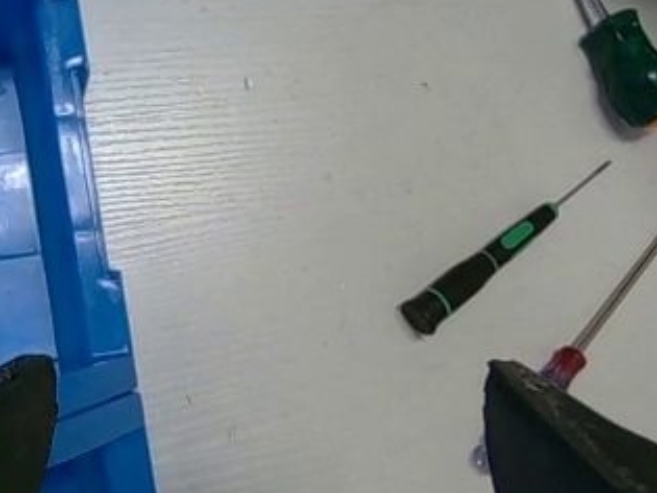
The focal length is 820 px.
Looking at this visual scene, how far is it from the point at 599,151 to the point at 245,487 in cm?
25.2

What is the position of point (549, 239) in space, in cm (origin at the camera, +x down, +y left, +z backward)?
(-0.3, -11.1, -41.9)

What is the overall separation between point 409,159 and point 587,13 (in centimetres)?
13.9

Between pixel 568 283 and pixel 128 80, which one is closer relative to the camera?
pixel 128 80

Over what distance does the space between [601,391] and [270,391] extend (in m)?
0.179

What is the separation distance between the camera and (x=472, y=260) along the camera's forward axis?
1.276 feet

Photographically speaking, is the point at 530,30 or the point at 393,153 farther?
the point at 530,30

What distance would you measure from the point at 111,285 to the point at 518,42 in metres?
0.252

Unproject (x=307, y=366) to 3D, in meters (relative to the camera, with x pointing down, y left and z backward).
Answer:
(0.053, 0.009, -0.360)

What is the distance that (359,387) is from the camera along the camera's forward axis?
368 mm

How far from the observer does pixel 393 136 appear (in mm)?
389

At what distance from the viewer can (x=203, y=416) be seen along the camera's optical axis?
1.112 ft

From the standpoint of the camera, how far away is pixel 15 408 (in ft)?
0.419

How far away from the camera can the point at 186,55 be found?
0.354 m

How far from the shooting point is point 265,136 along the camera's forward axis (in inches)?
14.35

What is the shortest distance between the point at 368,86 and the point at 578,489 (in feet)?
1.007

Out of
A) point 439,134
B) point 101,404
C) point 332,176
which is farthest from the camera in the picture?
point 439,134

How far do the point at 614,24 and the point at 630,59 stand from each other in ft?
0.066

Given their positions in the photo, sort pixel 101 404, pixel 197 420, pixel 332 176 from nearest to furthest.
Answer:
1. pixel 101 404
2. pixel 197 420
3. pixel 332 176

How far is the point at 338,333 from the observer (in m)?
0.367

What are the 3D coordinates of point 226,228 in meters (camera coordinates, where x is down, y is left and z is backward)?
(-0.007, 0.044, -0.353)

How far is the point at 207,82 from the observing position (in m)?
0.357

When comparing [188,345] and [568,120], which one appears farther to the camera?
[568,120]
